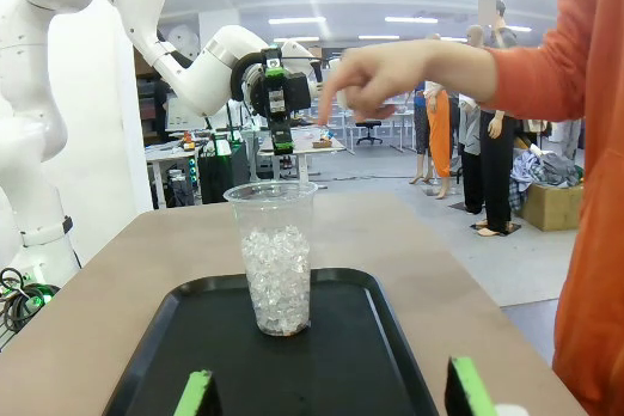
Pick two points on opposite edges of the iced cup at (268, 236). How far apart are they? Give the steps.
Physical span ≈ 15.2 cm
Opposite edges: (265, 332), (271, 180)
Span in the image = √((271 − 265)² + (332 − 180)²) = 152 px
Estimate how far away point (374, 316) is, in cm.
44.1
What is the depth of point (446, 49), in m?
0.415
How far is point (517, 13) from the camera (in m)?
4.898
